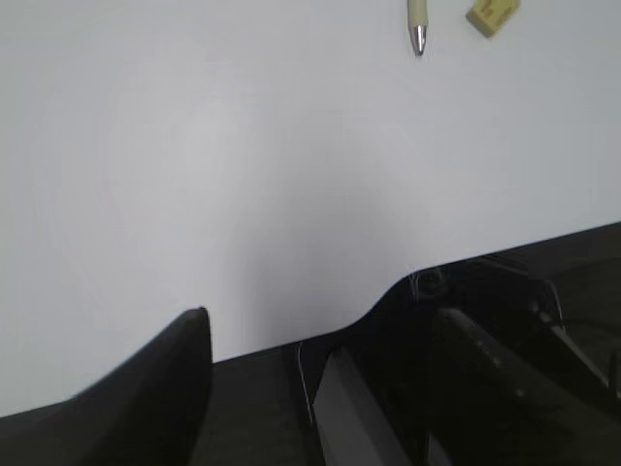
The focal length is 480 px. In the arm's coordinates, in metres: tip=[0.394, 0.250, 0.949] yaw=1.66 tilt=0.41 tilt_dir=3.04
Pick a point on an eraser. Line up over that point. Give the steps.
Eraser: pixel (488, 15)
Where the gripper would land: (291, 276)
Offset right in the picture ≈ 0.118 m
Offset up in the picture ≈ 0.162 m
Picture right, in the arm's axes = (cos(yaw), sin(yaw)) = (cos(1.66), sin(1.66)) = (-0.089, 0.996)
Picture up, in the arm's axes = (-sin(yaw), cos(yaw)) = (-0.996, -0.089)
Move = offset right × picture right + offset up × picture up = 0.118 × (-0.089, 0.996) + 0.162 × (-0.996, -0.089) = (-0.172, 0.103) m
New position = tip + move = (0.394, 0.250) + (-0.172, 0.103) = (0.222, 0.353) m
Distance to move = √((-0.172)² + 0.103²) = 0.200 m
Lined up to begin with (within 0.02 m)? 0.200 ≥ 0.02, so no
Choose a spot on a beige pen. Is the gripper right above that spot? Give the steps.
Beige pen: pixel (417, 24)
Where the gripper would land: (291, 276)
Offset right in the picture ≈ 0.075 m
Offset up in the picture ≈ 0.155 m
Picture right, in the arm's axes = (cos(yaw), sin(yaw)) = (cos(1.66), sin(1.66)) = (-0.089, 0.996)
Picture up, in the arm's axes = (-sin(yaw), cos(yaw)) = (-0.996, -0.089)
Move = offset right × picture right + offset up × picture up = 0.075 × (-0.089, 0.996) + 0.155 × (-0.996, -0.089) = (-0.161, 0.061) m
New position = tip + move = (0.394, 0.250) + (-0.161, 0.061) = (0.233, 0.311) m
Distance to move = √((-0.161)² + 0.061²) = 0.172 m
Lined up (within 0.02 m)? 0.172 ≥ 0.02, so no
